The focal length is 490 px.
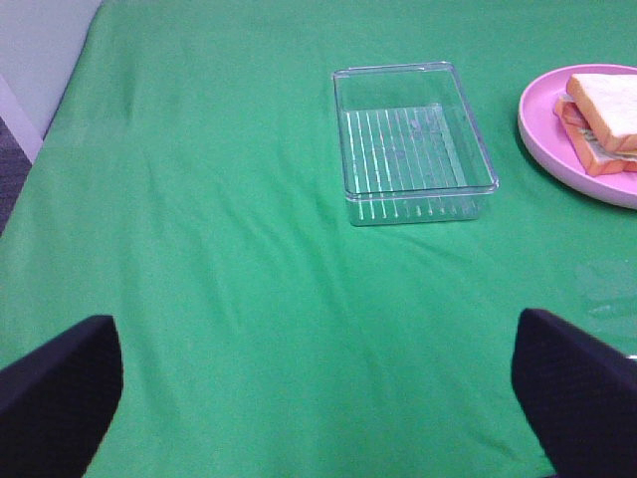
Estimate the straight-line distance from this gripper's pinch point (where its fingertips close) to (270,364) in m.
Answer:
0.271

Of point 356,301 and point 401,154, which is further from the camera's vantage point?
point 401,154

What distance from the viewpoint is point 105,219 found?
18.79 inches

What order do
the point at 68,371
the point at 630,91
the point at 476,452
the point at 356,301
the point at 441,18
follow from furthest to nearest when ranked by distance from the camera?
the point at 441,18, the point at 630,91, the point at 356,301, the point at 476,452, the point at 68,371

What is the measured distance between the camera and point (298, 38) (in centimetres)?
67.1

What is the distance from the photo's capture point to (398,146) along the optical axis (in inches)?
20.68

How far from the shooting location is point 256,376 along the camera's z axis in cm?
37.1

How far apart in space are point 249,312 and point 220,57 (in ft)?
1.260

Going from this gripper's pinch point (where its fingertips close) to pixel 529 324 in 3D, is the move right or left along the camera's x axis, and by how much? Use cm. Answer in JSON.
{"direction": "right", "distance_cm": 4.9}

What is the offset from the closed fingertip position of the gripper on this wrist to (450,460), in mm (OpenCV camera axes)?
(89, 130, 209)

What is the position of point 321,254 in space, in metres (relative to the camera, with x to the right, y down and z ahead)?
(0.005, 0.033, 0.441)

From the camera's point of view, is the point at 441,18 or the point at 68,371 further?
the point at 441,18

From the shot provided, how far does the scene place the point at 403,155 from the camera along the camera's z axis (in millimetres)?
516

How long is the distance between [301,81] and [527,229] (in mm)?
320

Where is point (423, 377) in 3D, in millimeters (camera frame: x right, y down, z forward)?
(79, 119, 366)

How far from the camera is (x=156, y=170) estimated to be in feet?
1.698

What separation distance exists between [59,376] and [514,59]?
2.112ft

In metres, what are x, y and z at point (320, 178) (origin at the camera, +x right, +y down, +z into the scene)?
(0.005, -0.039, 0.501)

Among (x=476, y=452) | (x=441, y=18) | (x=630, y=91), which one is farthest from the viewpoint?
(x=441, y=18)

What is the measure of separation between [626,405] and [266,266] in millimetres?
365

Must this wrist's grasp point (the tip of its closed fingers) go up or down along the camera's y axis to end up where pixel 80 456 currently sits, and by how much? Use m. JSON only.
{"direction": "down", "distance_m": 0.017}

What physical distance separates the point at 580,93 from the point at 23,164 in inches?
24.02

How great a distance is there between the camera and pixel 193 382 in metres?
0.371

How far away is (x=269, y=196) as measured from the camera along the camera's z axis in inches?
19.21

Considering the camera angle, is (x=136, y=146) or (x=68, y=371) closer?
(x=68, y=371)

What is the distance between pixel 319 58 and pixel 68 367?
1.950 ft

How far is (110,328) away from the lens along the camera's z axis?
0.378 ft
